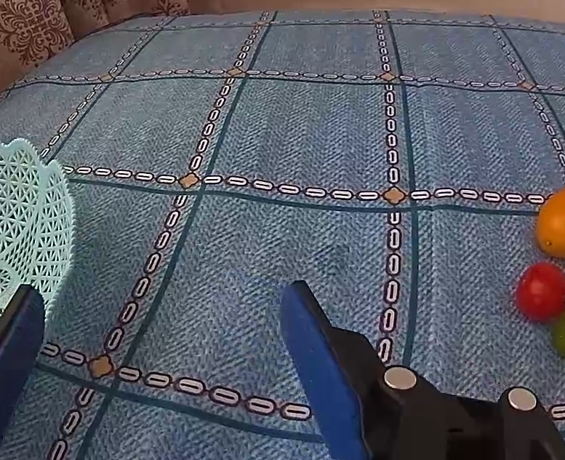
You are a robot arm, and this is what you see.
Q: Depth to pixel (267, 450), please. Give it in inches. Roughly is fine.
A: 7
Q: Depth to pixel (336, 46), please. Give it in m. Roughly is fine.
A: 0.38
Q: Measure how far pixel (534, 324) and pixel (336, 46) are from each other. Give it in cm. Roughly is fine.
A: 29
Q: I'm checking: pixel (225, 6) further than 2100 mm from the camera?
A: no
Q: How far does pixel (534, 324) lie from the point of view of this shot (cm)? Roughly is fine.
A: 20
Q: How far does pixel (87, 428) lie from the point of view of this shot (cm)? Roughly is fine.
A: 17
